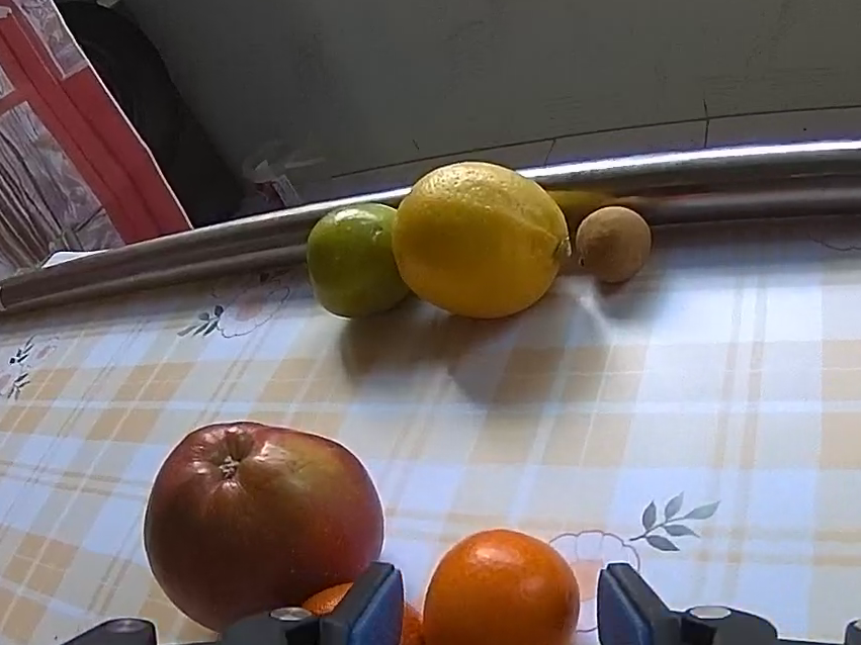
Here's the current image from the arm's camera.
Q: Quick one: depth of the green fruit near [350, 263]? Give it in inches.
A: 11.2 inches.
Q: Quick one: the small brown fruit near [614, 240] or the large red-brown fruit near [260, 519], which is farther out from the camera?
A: The small brown fruit.
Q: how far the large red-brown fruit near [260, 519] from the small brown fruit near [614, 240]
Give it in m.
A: 0.152 metres.
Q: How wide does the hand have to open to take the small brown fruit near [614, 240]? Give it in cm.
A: 2.6 centimetres.
